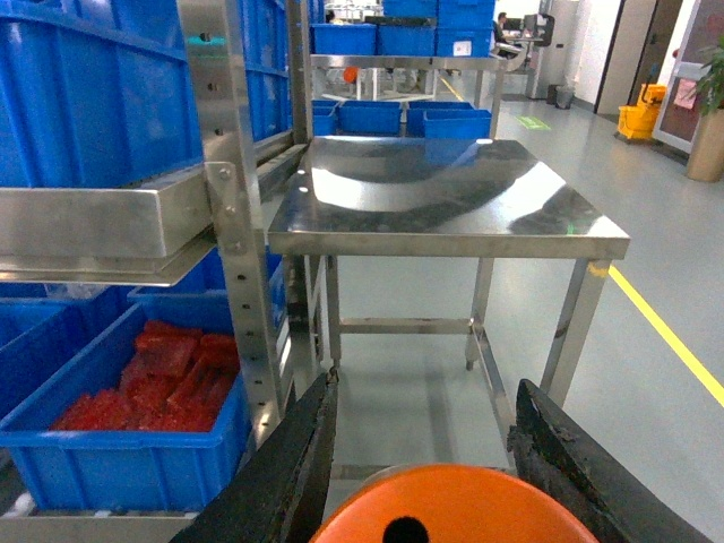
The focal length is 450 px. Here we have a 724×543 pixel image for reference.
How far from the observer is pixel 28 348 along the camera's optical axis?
3.186ft

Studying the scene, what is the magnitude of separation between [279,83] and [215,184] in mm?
666

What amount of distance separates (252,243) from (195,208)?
0.10 m

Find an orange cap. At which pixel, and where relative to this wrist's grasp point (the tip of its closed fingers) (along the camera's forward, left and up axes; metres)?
(441,508), offset (-0.037, -0.001, -0.009)

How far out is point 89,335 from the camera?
3.792ft

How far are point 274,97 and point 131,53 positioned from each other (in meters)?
0.57

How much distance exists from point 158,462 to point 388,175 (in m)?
0.65

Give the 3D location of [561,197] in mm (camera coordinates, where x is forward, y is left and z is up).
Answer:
(824, -348, 155)

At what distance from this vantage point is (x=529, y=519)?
79mm

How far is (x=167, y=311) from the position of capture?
1104 millimetres

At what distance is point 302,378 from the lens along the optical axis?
0.81m

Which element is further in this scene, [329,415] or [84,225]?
[84,225]

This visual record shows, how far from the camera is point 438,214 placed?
747 mm

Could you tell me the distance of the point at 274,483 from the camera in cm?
6.7

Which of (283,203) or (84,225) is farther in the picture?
(283,203)

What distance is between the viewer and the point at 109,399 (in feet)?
2.80

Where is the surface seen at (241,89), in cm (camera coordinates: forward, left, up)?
(52.6, 14.9, 22.5)

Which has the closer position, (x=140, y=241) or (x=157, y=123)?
(x=140, y=241)
